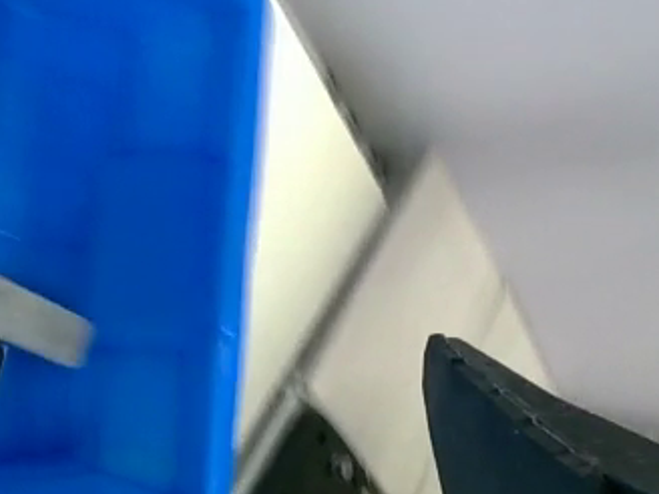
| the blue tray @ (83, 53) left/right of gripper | Left |
